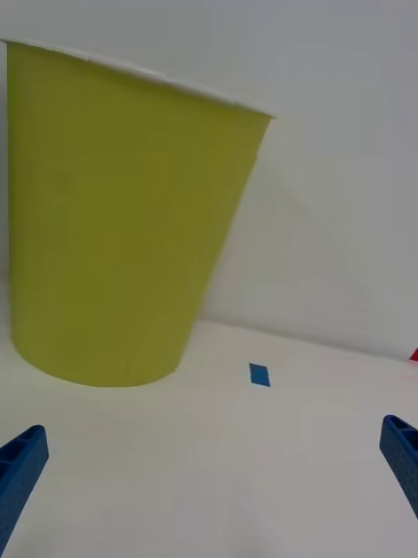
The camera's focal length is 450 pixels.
**Which one is less deep in the scene, pixel 324,366 or pixel 84,533? Return JSON.**
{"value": "pixel 84,533"}

**Camera-to-pixel 172,413 range in millimetres? Return JSON.**
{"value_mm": 349}

**What's the as-the-crow-flies distance from pixel 304,8 to pixel 324,366 in millimetres? Return JSON.**
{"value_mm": 352}

**Relative to the camera, is pixel 112,256 farther off than pixel 332,78? Return JSON.**
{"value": false}

**distance pixel 84,533 and pixel 112,256
[millimetres] Return JSON.**
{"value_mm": 171}

**Depth estimate for pixel 66,409, please. [millimetres] Return JSON.**
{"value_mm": 322}

**Camera distance of pixel 304,8 in millimetres? Return JSON.**
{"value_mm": 414}

**How far are pixel 172,413 and pixel 332,78 from each other in millimetres? Return JSON.**
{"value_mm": 344}

